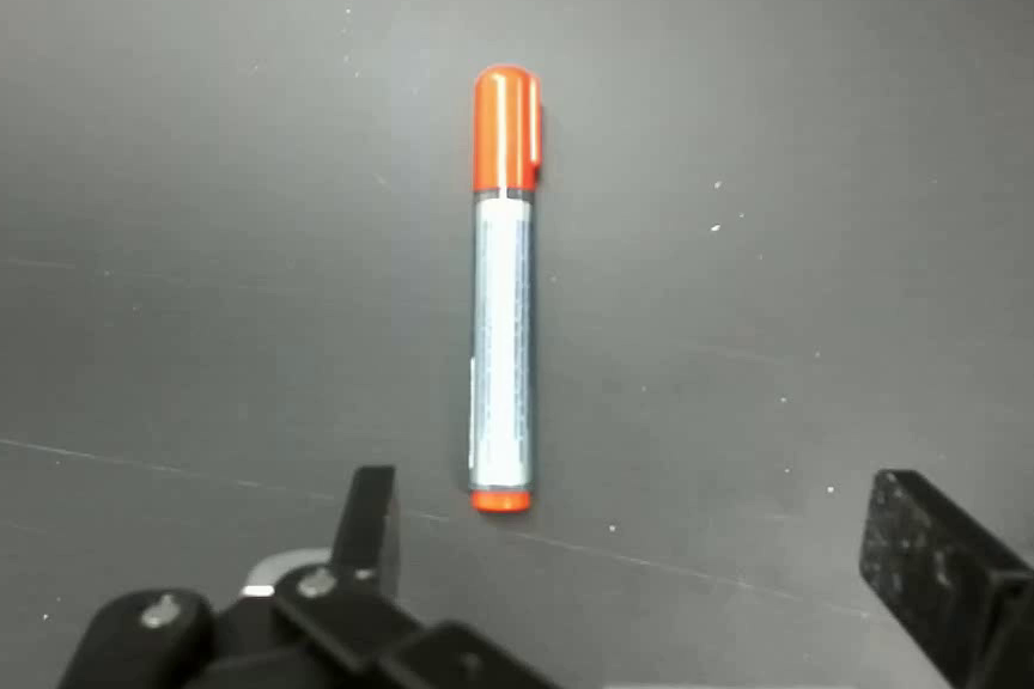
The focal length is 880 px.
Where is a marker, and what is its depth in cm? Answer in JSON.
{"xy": [508, 104], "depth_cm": 25.6}
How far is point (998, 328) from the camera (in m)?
0.258
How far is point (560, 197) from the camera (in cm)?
26.7
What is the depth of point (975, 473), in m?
0.260
